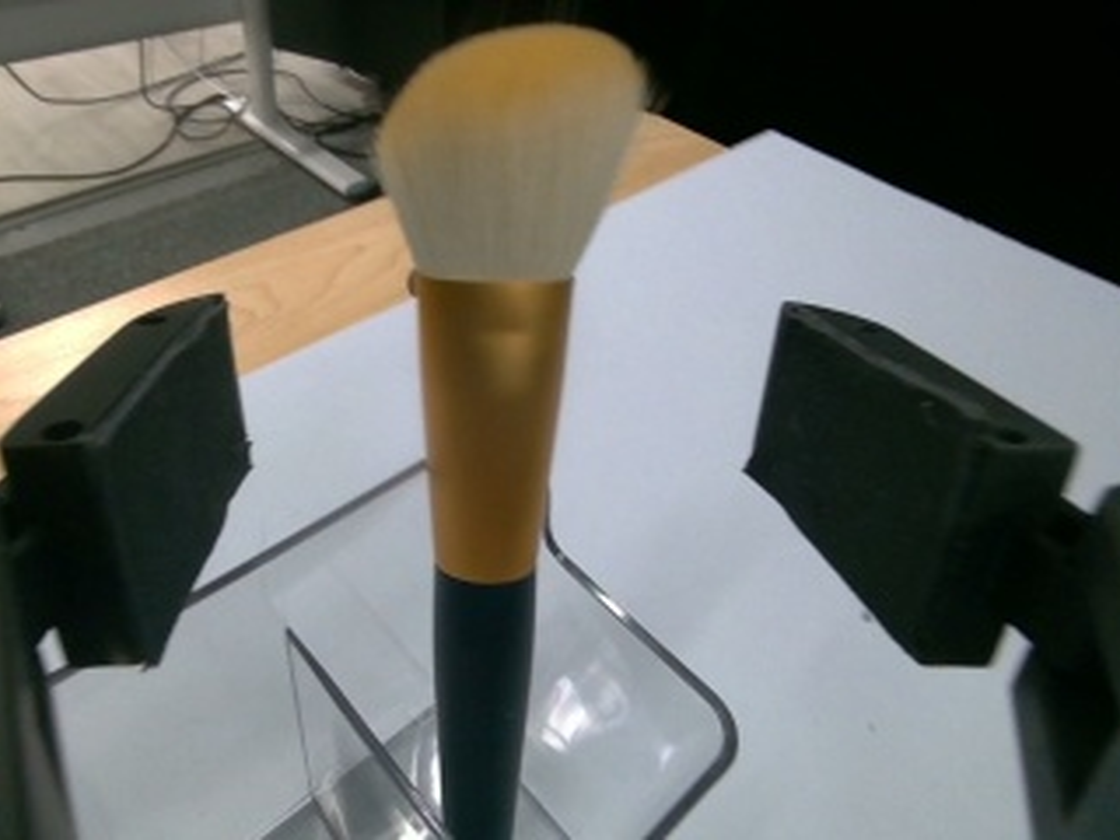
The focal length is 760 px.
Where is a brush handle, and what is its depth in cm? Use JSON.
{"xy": [481, 610], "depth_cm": 11.7}
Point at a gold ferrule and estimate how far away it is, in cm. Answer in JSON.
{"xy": [491, 323], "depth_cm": 10.0}
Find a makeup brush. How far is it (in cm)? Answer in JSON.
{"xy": [512, 117], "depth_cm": 8.9}
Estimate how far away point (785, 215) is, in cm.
40.0
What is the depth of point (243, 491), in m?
0.246
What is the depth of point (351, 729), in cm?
11.4
